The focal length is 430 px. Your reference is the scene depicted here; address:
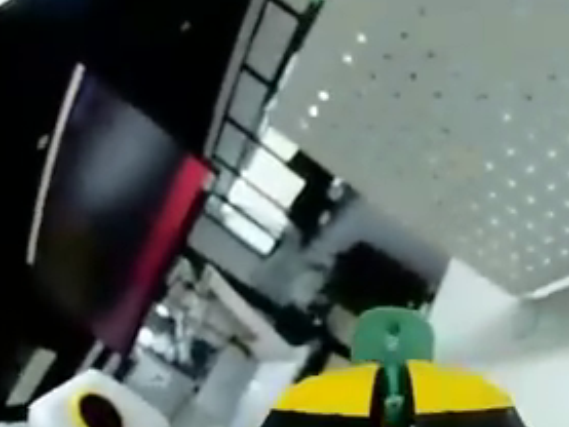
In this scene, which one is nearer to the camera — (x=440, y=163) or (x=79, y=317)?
(x=440, y=163)

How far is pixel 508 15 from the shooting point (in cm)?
23.9

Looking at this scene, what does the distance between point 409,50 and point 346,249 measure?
269.3 centimetres

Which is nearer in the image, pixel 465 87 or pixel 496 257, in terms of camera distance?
pixel 465 87

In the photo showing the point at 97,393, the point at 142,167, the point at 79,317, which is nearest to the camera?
the point at 97,393

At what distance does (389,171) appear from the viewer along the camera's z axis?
41.7cm

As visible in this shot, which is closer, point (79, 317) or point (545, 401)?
point (545, 401)

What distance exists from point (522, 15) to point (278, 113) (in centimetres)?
26.5

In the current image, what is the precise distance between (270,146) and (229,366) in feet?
8.410

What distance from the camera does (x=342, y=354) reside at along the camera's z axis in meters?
0.985

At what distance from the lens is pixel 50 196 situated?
847mm

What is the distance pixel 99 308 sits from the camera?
0.944 meters

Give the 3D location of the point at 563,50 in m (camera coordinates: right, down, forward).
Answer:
(0.184, -0.108, 0.232)

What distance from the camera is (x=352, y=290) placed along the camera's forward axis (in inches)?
112.54

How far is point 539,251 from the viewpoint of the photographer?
389 mm

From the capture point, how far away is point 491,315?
20.39 inches

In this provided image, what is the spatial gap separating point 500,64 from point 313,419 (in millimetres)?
281

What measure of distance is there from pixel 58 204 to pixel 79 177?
10.3 centimetres

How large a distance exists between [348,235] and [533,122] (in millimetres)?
2615

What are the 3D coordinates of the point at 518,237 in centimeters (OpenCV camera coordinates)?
(23.0, 2.8, 38.9)

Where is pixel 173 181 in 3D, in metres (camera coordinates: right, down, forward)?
(-0.194, -0.051, 0.741)

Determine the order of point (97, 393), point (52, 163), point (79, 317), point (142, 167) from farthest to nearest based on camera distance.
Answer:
point (79, 317) → point (52, 163) → point (142, 167) → point (97, 393)

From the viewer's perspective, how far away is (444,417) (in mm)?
76
